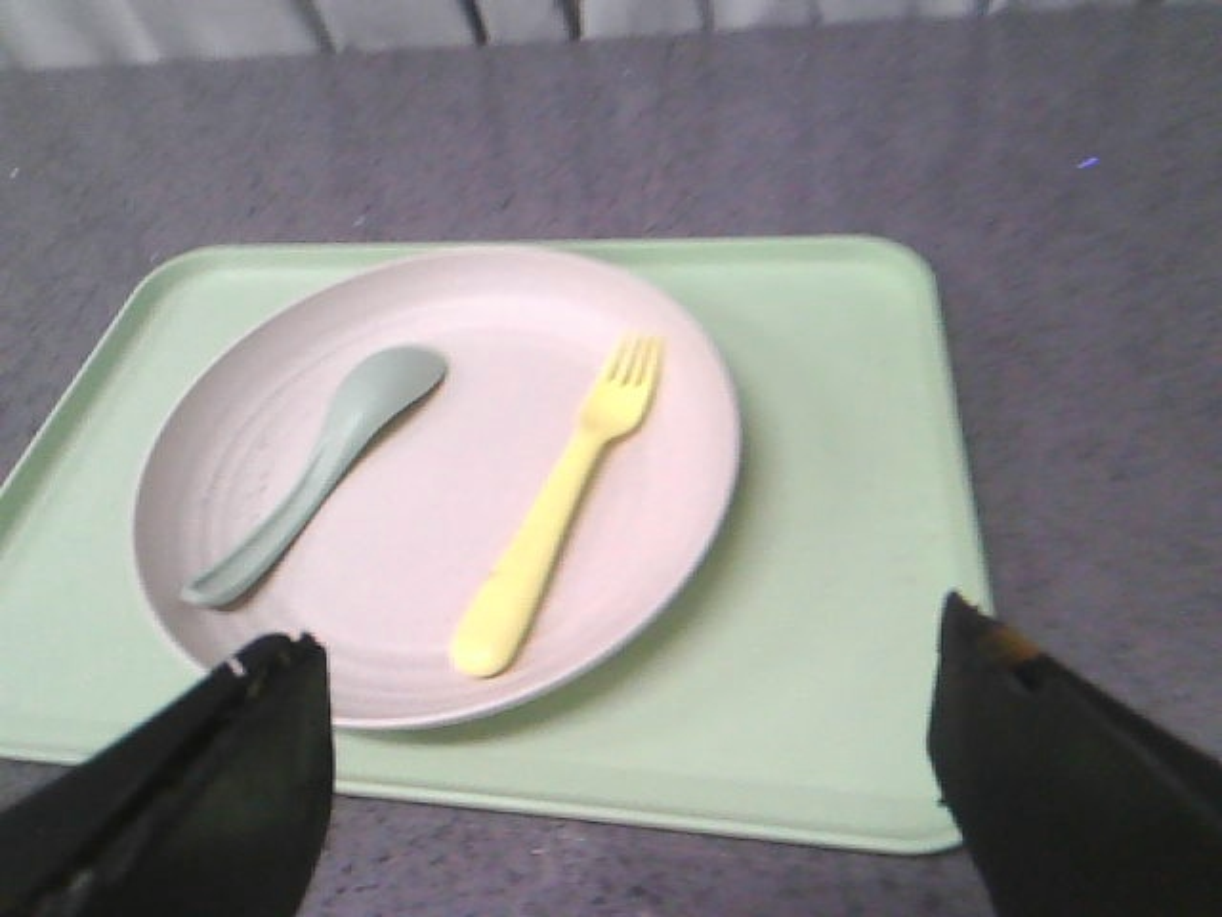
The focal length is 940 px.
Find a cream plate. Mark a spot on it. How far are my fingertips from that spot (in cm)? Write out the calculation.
Where the fingertips would meet: pixel (628, 694), depth: about 11.7 cm
Cream plate: pixel (396, 553), depth: about 35.3 cm
Ahead = object depth - fingertip depth = 35.3 - 11.7 = 23.6 cm
Right of the fingertips: about -8.1 cm
Down from the fingertips: about 1.2 cm
Total distance = sqrt(ahead^2 + right^2 + down^2) = sqrt(23.6^2 + (-8.1)^2 + 1.2^2) = 25.0 cm
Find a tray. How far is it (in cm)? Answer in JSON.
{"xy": [766, 715], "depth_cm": 29.6}
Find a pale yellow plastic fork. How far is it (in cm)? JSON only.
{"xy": [493, 625], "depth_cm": 31.7}
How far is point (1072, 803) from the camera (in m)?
0.084
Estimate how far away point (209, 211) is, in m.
0.536
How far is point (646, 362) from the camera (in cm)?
38.8
